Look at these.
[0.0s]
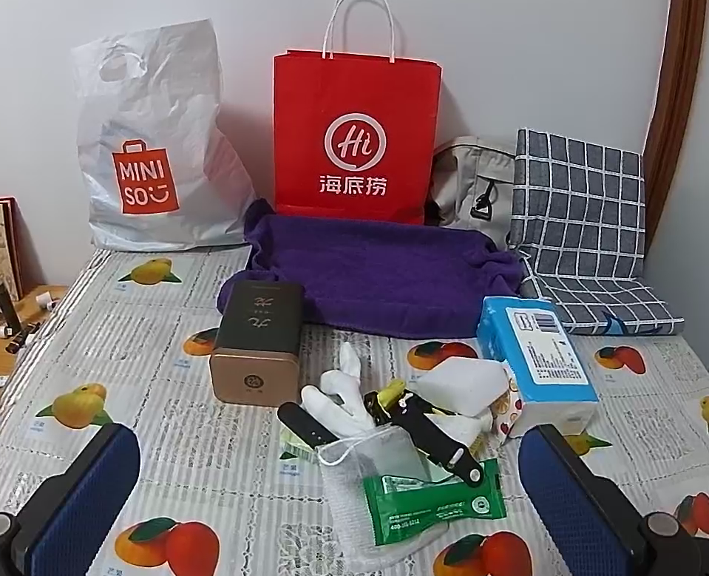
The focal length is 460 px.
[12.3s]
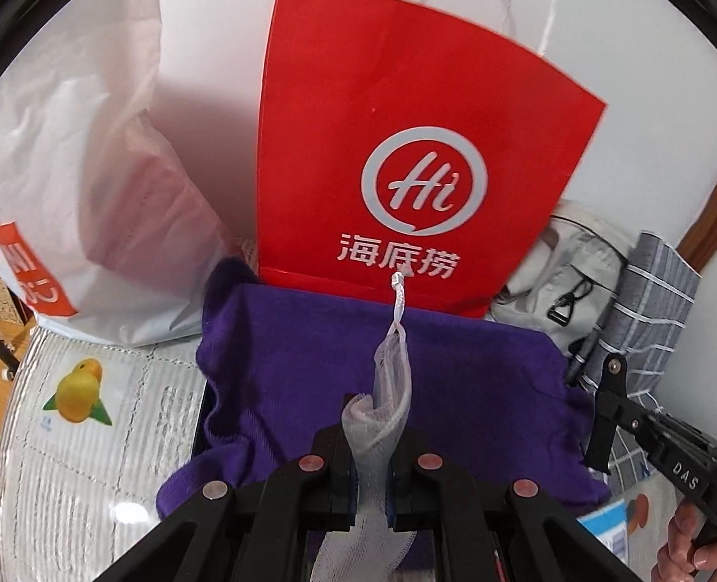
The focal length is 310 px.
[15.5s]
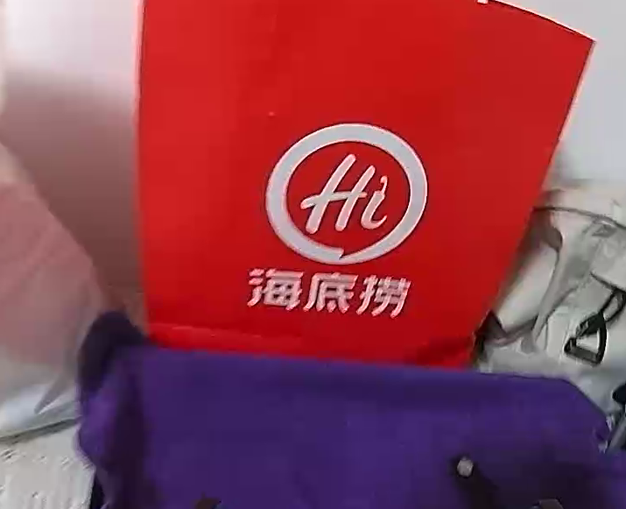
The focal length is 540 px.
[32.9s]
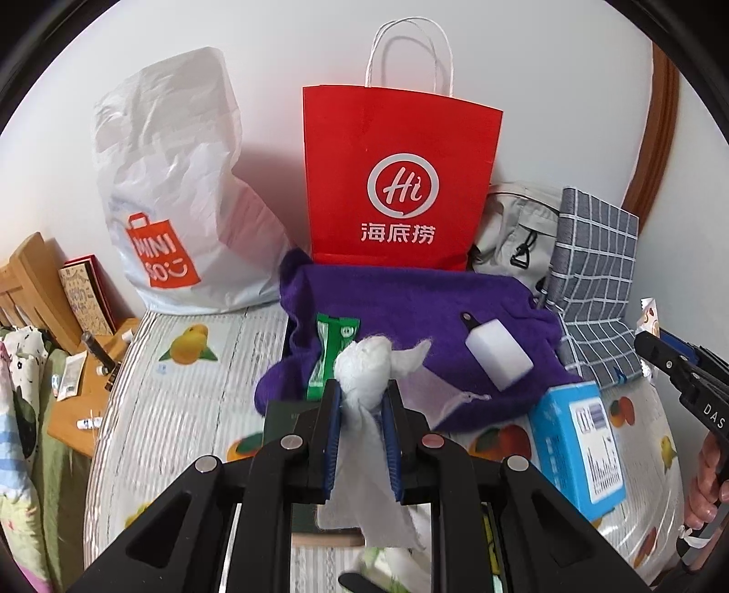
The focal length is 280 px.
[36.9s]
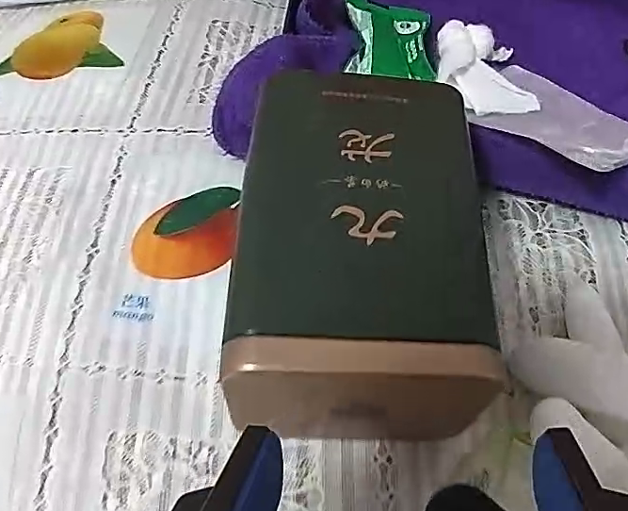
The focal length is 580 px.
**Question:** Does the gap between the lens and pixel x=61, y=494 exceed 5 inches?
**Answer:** yes

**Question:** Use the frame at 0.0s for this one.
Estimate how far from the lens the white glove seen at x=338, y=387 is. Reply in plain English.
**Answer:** It's about 15.2 inches away.

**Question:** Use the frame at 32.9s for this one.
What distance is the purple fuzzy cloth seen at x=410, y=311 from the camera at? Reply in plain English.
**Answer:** That's 14.8 inches.

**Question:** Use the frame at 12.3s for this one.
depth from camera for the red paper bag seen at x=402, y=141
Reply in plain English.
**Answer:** Looks like 6.9 inches.

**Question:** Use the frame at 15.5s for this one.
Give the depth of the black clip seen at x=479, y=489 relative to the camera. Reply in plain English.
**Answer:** Close to 12.5 inches.

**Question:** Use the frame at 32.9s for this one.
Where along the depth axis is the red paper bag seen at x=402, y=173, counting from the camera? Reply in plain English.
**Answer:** 11.3 inches, roughly.

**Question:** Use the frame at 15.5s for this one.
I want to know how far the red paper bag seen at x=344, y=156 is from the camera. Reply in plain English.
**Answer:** It's roughly 10.8 inches from the lens.

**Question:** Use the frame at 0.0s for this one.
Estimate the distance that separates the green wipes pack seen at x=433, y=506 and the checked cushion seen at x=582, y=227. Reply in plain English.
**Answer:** Estimated: 19.6 inches.

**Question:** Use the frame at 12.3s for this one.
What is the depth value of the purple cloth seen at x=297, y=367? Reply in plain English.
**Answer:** Looks like 9.9 inches.

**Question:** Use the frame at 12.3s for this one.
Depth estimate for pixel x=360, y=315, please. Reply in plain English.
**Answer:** Maybe 10.7 inches.

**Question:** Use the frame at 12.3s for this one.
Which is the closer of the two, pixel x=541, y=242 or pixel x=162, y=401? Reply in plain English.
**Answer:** Pixel x=162, y=401 sits closer.

